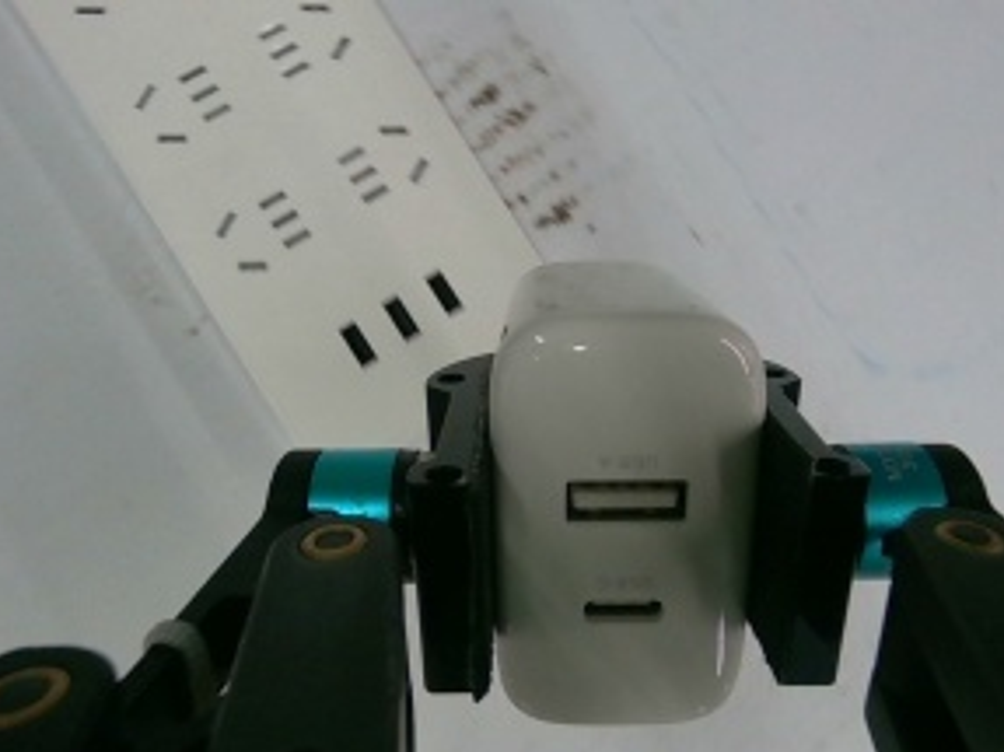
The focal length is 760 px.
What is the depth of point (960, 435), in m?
0.26
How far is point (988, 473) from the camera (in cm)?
26.4
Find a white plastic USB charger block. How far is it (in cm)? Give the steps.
Pixel: (627, 376)
Edges: (498, 493), (753, 493)
Apparent size = 753 − 498 = 255 px
Physical size ≈ 3.1 cm
Distance = focal length × physical size / apparent size = 760 × 3.1 / 255 = 9.2 cm
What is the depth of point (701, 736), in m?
0.24
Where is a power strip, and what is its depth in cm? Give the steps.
Pixel: (323, 204)
Edges: (174, 250), (428, 87)
Apparent size = √((428 − 174)² + (250 − 87)²) = 302 px
Physical size ≈ 8.5 cm
Distance = focal length × physical size / apparent size = 760 × 8.5 / 302 = 21.4 cm
